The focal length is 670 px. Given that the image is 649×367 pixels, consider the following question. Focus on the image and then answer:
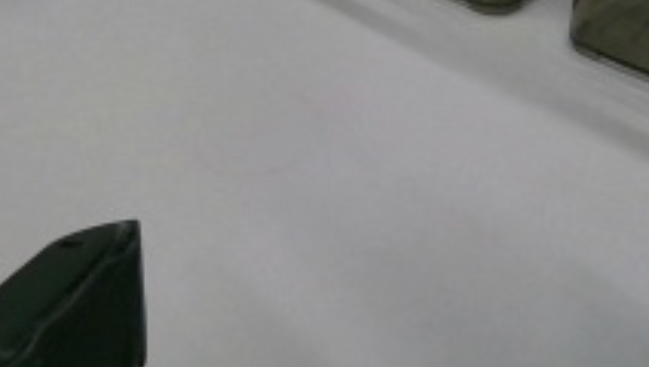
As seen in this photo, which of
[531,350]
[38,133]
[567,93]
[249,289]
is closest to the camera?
[531,350]

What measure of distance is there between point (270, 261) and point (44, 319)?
0.101 meters

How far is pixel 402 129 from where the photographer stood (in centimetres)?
19.5

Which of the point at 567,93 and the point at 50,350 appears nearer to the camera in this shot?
the point at 50,350

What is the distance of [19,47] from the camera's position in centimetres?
25.8

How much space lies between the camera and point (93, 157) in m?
0.206

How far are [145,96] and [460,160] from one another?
10.8cm

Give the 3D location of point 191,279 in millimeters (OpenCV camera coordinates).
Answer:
(-33, 24, 167)

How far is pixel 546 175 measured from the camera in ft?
0.571

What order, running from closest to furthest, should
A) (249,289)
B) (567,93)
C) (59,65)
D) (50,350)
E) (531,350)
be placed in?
(50,350), (531,350), (249,289), (567,93), (59,65)

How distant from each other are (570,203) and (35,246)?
143 millimetres

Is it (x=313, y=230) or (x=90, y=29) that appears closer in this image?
(x=313, y=230)

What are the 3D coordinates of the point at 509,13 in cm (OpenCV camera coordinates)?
(6.4, -5.9, 23.0)

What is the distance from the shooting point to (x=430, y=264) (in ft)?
0.523

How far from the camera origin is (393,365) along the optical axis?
0.142 meters

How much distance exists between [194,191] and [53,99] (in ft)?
0.251

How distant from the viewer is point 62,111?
0.226 meters

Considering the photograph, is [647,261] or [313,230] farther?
[313,230]

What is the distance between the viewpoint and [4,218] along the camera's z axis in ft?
0.629

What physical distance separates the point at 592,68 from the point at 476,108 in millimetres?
40

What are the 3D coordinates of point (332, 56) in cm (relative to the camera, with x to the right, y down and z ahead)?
(0.3, -4.3, 22.6)

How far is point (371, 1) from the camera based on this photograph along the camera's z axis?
24.8 cm

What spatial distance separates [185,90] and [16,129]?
0.185 ft
